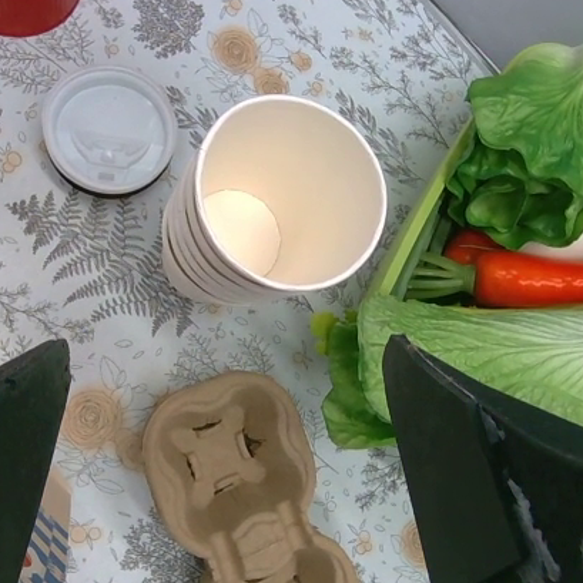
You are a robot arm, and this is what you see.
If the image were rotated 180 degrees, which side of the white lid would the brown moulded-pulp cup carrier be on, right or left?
left
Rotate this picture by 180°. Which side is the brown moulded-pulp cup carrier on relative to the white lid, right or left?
left
